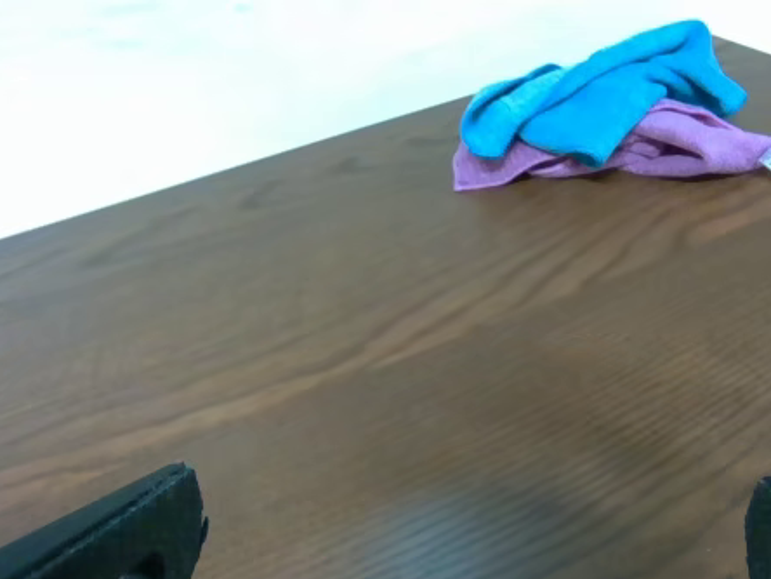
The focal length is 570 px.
**Is the purple cloth seen at (681, 145) less than 49 cm from the gripper's fingertips?**
yes

